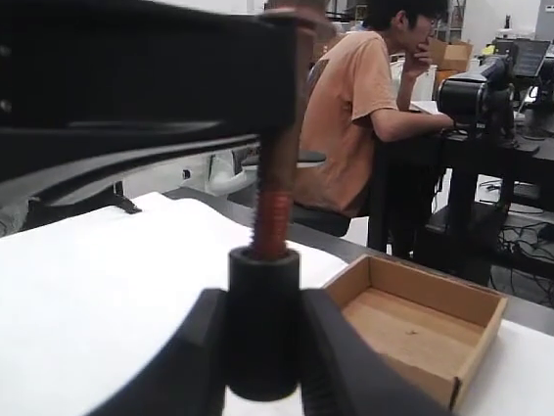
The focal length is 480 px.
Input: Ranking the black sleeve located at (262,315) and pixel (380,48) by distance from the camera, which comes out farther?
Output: Pixel (380,48)
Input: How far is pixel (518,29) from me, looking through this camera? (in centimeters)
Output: 559.2 cm
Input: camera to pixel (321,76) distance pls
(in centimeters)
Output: 158.2 cm
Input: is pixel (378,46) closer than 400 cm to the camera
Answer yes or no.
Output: Yes
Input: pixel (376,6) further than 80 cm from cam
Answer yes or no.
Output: Yes
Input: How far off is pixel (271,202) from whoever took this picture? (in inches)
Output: 4.5 in
